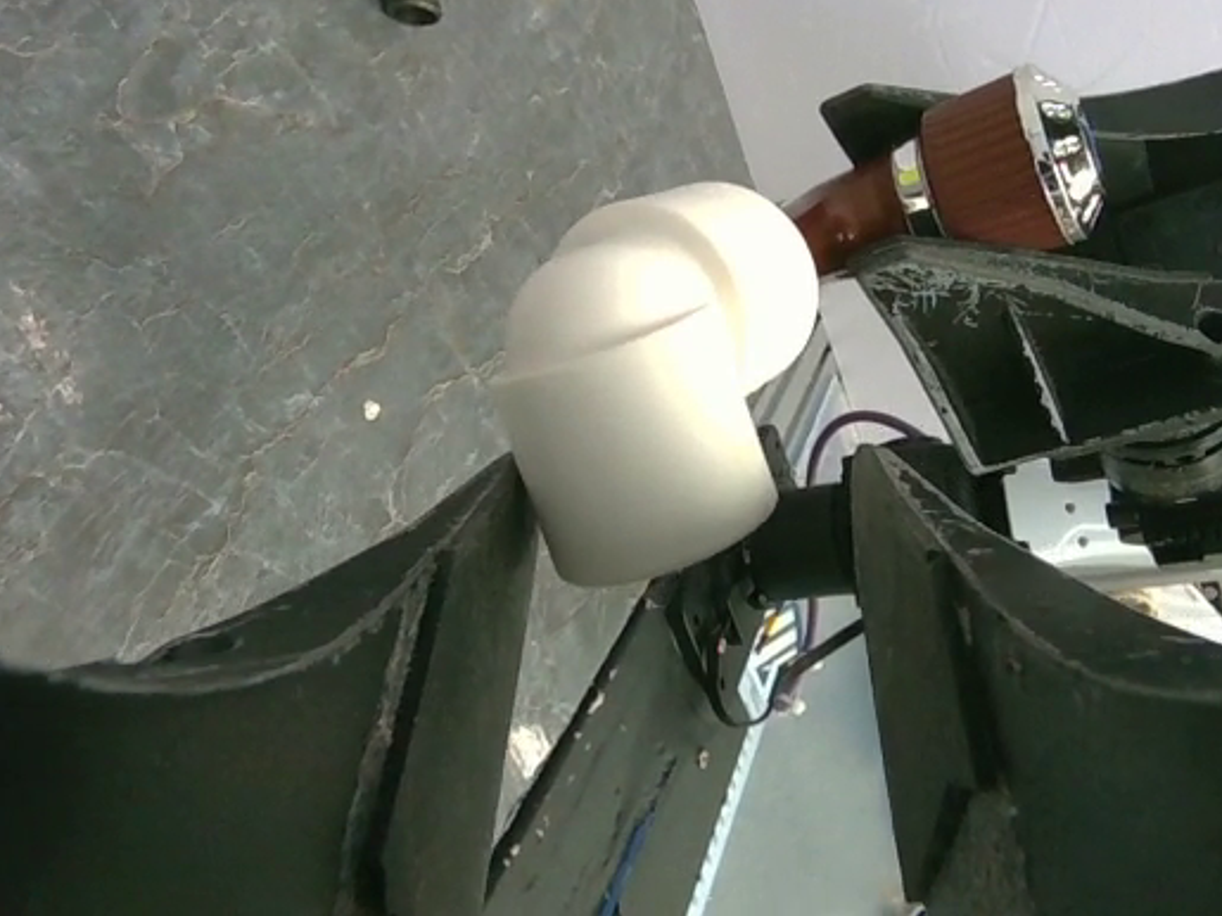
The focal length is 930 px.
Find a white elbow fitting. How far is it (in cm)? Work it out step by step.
Position in the image: (675, 302)
Edge pixels: (611, 205), (725, 547)
Span in the image = sqrt((725 - 611)^2 + (547 - 205)^2) = 360 px
Actual span: about 5.3 cm
Distance from the camera = focal length * actual span / span in the image = 930 * 5.3 / 360 = 13.7 cm
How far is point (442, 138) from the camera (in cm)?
36.5
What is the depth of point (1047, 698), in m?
0.066
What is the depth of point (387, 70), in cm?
34.2
